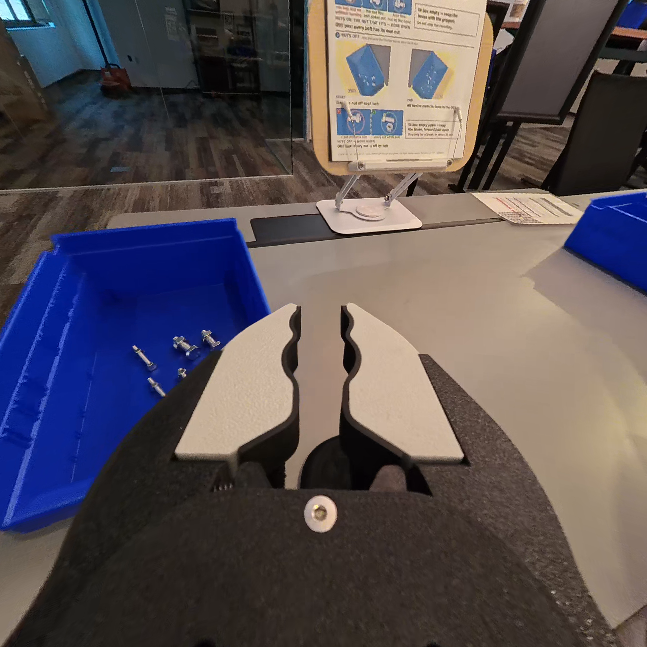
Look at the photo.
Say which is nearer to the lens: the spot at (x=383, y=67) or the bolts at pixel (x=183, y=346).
bolts at pixel (x=183, y=346)
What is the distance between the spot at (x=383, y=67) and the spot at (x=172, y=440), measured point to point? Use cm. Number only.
58.6
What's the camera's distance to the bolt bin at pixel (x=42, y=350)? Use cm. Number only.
25.0
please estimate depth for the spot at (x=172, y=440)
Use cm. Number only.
6.5
